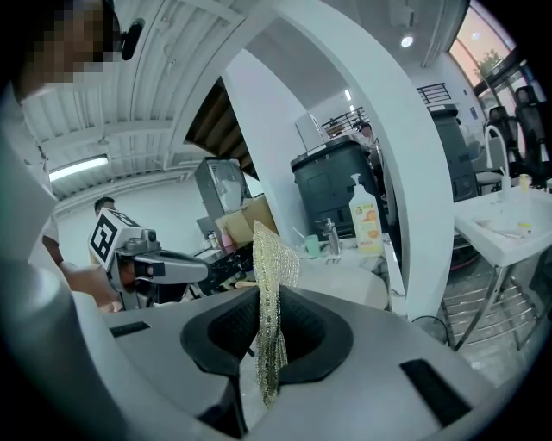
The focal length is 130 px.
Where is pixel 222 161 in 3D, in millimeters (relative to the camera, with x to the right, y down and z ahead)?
(-730, -856, 1743)

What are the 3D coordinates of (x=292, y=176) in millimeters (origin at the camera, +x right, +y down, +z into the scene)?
(201, -453, 1295)

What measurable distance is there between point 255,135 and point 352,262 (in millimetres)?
1160

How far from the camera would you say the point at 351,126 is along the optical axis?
14.696ft

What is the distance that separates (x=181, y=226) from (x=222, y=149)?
187.9cm

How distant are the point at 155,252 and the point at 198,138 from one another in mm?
2633

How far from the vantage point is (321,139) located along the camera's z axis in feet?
5.449

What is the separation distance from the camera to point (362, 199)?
1.346 ft

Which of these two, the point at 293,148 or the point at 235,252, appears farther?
the point at 293,148

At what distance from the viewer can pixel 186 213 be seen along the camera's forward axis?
107.59 inches

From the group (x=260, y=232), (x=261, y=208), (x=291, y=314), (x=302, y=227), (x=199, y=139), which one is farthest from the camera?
(x=199, y=139)

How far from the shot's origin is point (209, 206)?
1820mm

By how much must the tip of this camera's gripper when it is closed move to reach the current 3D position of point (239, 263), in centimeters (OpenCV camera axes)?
(-23.8, 25.9, 79.9)

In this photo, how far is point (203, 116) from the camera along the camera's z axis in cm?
157.2

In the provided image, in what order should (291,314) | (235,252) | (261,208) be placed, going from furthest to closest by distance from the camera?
(261,208), (235,252), (291,314)

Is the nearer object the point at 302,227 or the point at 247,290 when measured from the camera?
the point at 247,290

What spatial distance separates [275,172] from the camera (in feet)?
3.598

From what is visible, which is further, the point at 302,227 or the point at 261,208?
the point at 302,227

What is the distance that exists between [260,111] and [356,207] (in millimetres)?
1383

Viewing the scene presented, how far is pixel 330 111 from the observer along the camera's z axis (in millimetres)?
4461

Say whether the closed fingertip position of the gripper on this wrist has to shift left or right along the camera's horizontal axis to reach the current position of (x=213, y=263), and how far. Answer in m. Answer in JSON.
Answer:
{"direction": "left", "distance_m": 0.371}

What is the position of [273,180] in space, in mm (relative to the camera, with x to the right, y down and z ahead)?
(5, -330, 1058)

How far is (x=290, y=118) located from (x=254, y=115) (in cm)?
97.9

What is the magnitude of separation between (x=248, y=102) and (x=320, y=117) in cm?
568.1

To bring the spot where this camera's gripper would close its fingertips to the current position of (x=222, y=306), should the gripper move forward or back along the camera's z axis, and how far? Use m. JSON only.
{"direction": "back", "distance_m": 0.040}

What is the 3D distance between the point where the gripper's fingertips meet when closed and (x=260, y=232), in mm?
43

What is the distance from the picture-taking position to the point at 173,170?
238.1 cm
